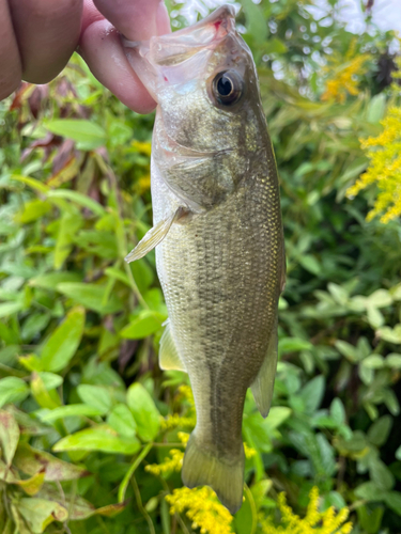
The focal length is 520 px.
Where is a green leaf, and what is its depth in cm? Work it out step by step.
Pixel: (98, 441)
Endpoints: (58, 441), (139, 442)
Size in the image = √((139 − 58)² + (442 − 441)²) = 81 px
Actual size ≈ 6.5 cm
Depth = focal length × actual size ÷ size in the image = 520 × 6.5 ÷ 81 = 41.7 cm
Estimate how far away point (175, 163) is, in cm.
37.4
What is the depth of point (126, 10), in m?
0.333
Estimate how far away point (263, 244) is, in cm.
35.4
